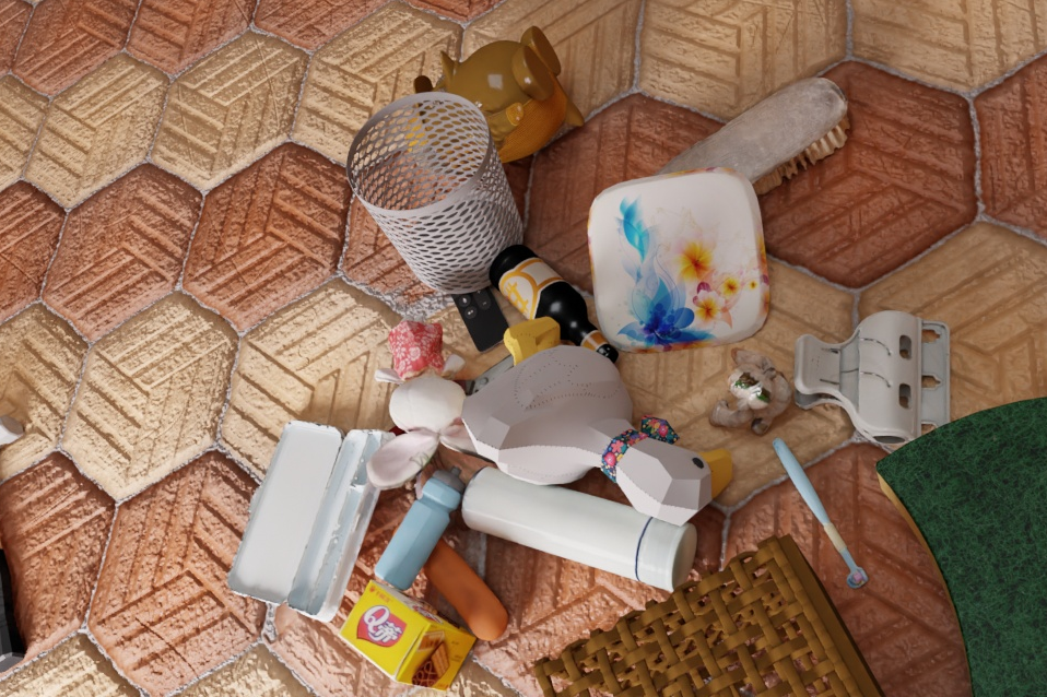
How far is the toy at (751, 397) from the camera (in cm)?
95.6
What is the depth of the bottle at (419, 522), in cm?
100.0
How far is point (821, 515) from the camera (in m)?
0.921
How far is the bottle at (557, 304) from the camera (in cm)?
109.1
